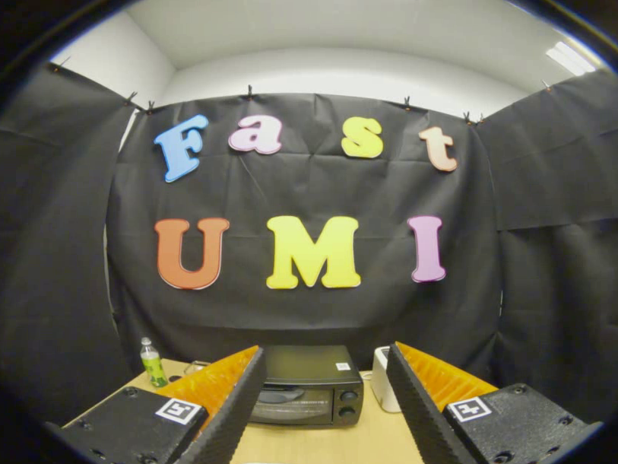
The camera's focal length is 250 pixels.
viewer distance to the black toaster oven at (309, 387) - 402mm
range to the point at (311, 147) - 997mm
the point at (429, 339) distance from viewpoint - 826mm
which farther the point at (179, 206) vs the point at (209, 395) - the point at (179, 206)
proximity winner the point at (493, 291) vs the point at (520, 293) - the point at (520, 293)
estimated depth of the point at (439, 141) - 1007mm
